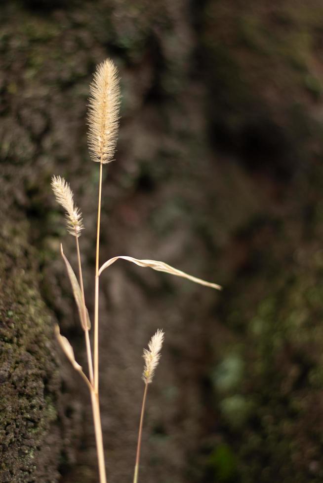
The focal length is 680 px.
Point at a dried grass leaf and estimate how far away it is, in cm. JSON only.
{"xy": [161, 269], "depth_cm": 37.5}
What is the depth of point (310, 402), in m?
0.478
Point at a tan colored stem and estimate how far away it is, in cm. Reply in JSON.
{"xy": [96, 298], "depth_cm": 34.3}
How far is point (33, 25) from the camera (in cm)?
46.9
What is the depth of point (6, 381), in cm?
36.5
